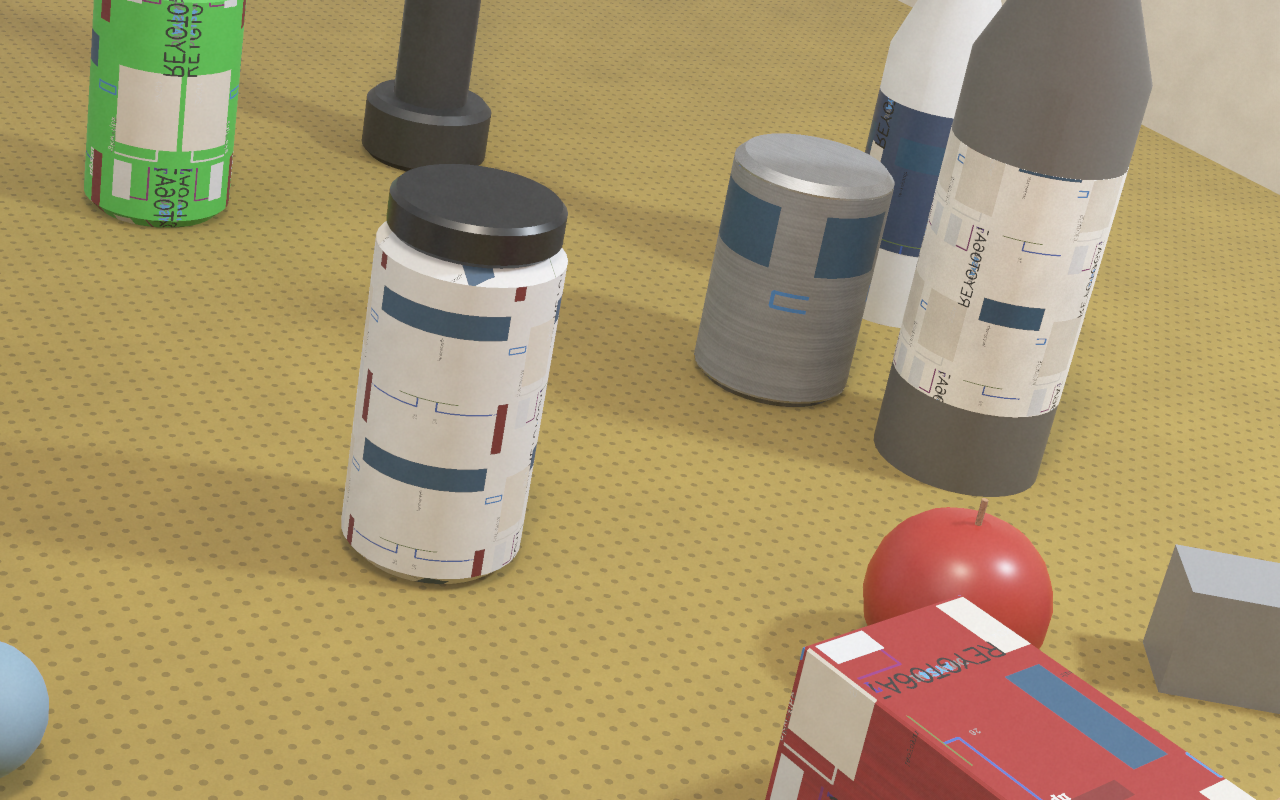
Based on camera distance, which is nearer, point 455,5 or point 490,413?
point 490,413

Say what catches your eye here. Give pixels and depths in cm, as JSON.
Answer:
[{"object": "can", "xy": [792, 269], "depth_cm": 88.8}]

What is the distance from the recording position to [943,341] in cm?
85.2

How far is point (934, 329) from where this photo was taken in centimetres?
85.5

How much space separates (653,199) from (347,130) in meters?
0.18

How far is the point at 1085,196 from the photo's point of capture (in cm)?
81.6

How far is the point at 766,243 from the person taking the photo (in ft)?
2.91

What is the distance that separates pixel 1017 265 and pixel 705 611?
0.20 metres

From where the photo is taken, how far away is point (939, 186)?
2.789 ft

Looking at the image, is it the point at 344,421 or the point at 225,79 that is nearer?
the point at 344,421

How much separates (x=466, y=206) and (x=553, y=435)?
7.56 inches

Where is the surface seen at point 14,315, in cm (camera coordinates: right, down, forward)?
(-27.4, -3.7, 87.1)

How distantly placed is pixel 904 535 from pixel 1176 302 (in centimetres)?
48.3

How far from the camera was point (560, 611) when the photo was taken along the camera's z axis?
733 mm

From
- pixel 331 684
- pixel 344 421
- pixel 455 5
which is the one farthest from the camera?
pixel 455 5

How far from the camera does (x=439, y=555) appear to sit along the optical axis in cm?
72.3

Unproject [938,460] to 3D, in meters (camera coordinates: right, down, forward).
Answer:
(0.131, 0.026, 0.871)

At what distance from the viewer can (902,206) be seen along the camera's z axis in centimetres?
100.4
